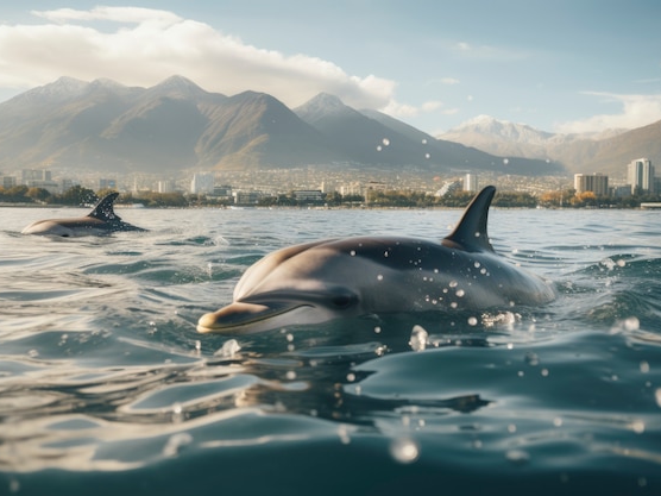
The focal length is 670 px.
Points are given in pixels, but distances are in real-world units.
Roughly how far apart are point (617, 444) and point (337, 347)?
9.25ft

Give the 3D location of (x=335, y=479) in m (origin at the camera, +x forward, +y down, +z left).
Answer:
(3.18, 1.10, -0.03)

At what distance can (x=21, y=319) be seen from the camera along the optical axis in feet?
25.5

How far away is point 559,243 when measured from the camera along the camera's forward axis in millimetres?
25673

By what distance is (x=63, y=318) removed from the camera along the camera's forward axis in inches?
305

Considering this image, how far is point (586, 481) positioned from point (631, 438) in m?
0.73

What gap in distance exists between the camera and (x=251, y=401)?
434cm

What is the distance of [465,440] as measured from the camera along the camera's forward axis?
3691 millimetres

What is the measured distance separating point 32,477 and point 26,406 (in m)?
1.27

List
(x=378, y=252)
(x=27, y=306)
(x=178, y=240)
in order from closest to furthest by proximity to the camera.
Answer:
(x=378, y=252), (x=27, y=306), (x=178, y=240)

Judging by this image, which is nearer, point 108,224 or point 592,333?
point 592,333

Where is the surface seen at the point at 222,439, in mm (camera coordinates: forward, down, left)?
(3639, 1038, 583)

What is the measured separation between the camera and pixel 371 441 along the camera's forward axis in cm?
360

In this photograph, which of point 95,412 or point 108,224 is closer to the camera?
point 95,412

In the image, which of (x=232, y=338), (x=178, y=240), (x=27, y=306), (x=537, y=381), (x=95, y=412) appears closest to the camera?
(x=95, y=412)

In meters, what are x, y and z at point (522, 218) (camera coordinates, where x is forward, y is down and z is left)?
(73.38, -3.22, -20.82)

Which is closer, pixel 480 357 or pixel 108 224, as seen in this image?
pixel 480 357

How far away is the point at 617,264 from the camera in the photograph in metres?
16.1

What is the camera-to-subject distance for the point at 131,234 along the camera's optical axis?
940 inches

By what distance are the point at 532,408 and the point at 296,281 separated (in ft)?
9.63

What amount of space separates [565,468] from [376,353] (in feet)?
8.65

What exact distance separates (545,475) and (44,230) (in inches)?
872

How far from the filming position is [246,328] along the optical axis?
6.11 metres
